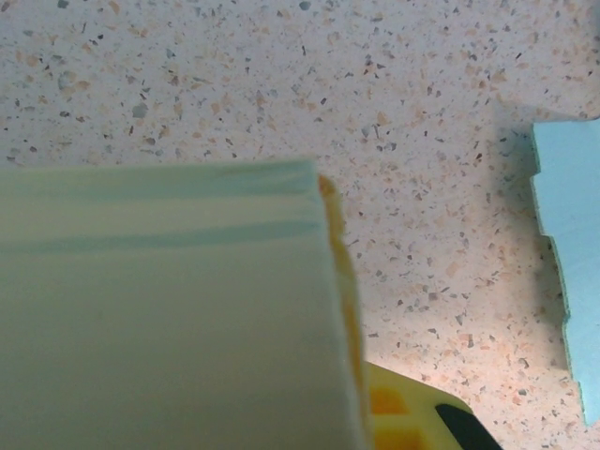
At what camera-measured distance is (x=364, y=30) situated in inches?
4.74

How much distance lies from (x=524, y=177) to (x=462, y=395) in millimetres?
79

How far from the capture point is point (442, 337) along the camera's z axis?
125 mm

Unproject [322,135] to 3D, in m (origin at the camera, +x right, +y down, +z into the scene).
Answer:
(0.007, -0.030, 0.120)

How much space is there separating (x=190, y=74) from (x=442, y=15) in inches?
3.39

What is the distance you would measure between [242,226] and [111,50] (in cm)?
6.8

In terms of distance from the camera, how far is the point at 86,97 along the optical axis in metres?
0.112

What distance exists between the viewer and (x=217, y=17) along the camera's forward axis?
4.55 inches

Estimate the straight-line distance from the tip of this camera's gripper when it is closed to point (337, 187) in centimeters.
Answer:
5.6

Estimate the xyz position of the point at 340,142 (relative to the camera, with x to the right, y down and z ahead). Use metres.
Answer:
(0.013, -0.028, 0.120)

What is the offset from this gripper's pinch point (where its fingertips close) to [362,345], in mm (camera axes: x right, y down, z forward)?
(19, 4, 28)

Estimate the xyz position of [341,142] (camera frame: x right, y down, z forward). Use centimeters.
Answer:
(1.3, -2.8, 12.1)

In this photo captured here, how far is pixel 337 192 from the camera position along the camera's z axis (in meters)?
0.120

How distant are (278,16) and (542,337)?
142 millimetres

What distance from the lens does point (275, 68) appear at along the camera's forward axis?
11.8 cm

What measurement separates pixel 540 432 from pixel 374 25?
15.3 cm

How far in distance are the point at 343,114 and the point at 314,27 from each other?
0.030m

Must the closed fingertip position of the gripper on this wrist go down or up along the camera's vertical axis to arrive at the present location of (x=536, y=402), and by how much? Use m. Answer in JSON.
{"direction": "down", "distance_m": 0.027}

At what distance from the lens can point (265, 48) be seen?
0.117 meters

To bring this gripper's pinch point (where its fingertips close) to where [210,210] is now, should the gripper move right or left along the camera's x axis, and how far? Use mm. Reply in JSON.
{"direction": "left", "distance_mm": 29}

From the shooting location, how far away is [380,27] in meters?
0.121

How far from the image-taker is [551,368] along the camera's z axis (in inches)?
5.11
